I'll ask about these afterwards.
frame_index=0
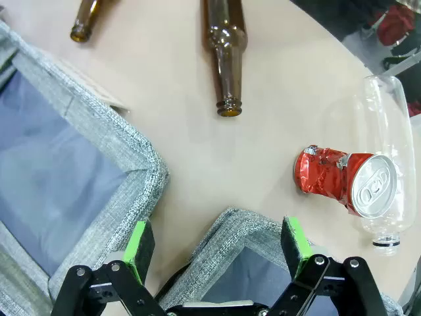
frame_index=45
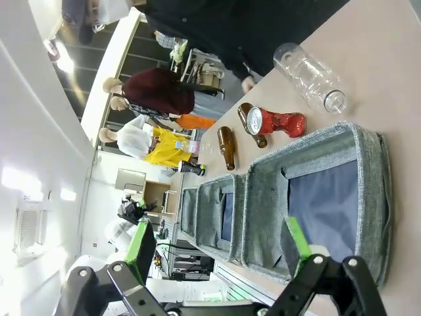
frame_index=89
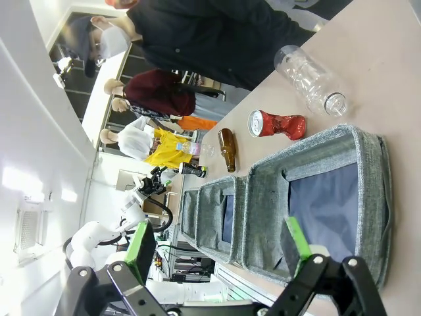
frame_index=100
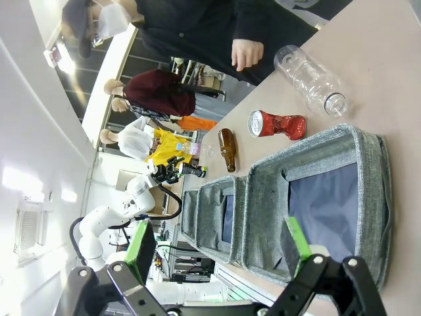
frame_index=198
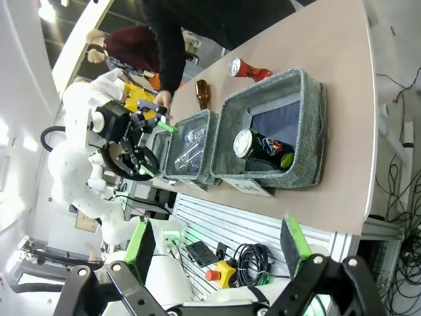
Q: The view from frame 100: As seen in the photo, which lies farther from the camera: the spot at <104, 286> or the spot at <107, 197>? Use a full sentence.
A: As for the spot at <104, 286> and the spot at <107, 197>, the farther away is the spot at <107, 197>.
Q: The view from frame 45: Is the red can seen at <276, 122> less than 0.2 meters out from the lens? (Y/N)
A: N.
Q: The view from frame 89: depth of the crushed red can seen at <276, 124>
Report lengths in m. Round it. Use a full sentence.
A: From where the picture was taken, the crushed red can seen at <276, 124> is about 0.44 meters away.
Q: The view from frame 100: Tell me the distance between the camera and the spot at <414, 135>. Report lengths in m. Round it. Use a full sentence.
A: The spot at <414, 135> appears at a camera distance of 0.23 meters.
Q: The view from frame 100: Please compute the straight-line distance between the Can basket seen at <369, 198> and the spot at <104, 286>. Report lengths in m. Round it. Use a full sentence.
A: Measured point to point, the Can basket seen at <369, 198> and the spot at <104, 286> are 0.27 meters apart.
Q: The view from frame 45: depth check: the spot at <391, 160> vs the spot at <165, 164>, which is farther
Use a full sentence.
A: Depth comparison of the spot at <391, 160> and the spot at <165, 164>: the farther is the spot at <165, 164>.
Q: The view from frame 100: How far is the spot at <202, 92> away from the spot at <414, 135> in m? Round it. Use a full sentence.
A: distance from the spot at <202, 92> to the spot at <414, 135> is roughly 2.19 meters
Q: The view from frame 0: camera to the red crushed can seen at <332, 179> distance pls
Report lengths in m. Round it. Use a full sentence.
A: Measured from the camera, the red crushed can seen at <332, 179> is 0.20 meters away.
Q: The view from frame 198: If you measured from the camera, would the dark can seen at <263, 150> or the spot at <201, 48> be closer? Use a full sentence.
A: Of the dark can seen at <263, 150> and the spot at <201, 48>, the lower depth value goes to the dark can seen at <263, 150>.
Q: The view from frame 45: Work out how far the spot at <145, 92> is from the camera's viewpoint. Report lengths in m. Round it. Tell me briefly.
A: The depth of the spot at <145, 92> is 2.02 meters.
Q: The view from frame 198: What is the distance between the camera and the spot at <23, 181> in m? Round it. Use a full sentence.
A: The spot at <23, 181> appears at a camera distance of 3.53 meters.
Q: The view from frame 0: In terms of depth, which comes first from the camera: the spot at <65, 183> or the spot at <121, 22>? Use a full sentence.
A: Between the spot at <65, 183> and the spot at <121, 22>, the one more in the foreground is the spot at <65, 183>.
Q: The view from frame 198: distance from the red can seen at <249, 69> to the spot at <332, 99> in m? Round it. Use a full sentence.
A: The red can seen at <249, 69> and the spot at <332, 99> sit about 0.23 meters from each other.
